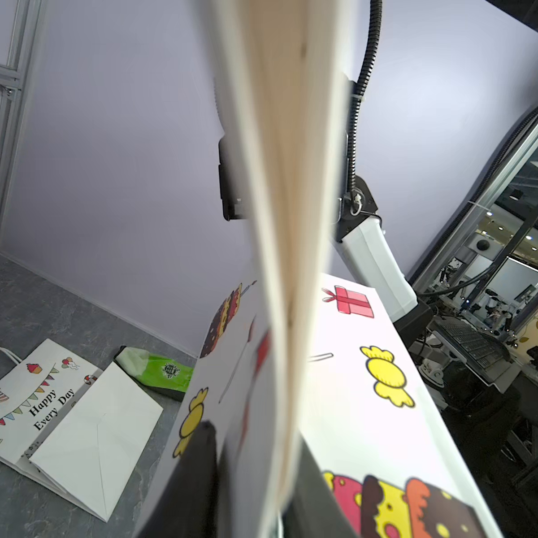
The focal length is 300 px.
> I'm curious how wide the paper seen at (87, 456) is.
138 millimeters.
